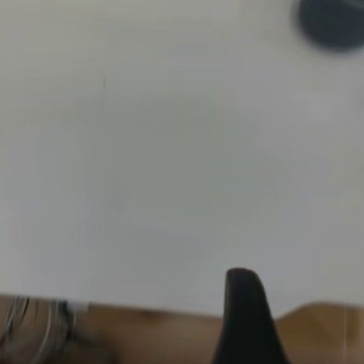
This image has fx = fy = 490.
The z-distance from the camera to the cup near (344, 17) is 49.4 centimeters.
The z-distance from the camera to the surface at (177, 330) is 134.2 centimeters.
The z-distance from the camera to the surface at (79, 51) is 52.3 centimeters.
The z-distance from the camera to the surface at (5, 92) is 50.4 centimeters.
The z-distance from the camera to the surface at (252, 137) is 50.7 centimeters.
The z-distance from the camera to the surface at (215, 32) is 54.0 centimeters.
